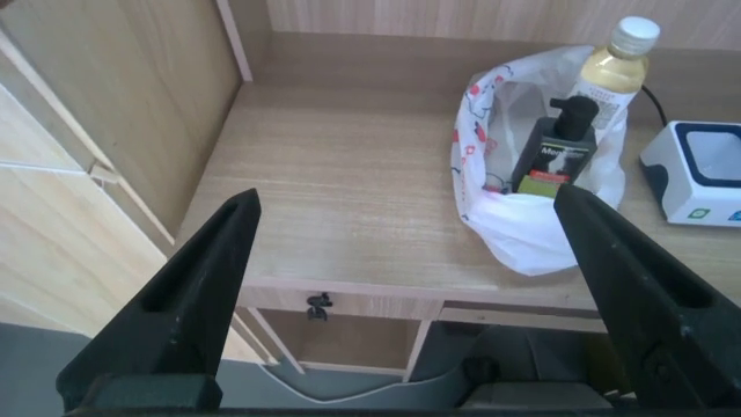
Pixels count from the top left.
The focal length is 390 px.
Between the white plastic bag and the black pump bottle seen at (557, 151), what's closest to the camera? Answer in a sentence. Of the white plastic bag and the black pump bottle seen at (557, 151), the camera is closer to the black pump bottle.
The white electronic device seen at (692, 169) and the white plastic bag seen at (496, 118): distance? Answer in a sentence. The distance separating the white electronic device seen at (692, 169) and the white plastic bag seen at (496, 118) is roughly 0.230 m.
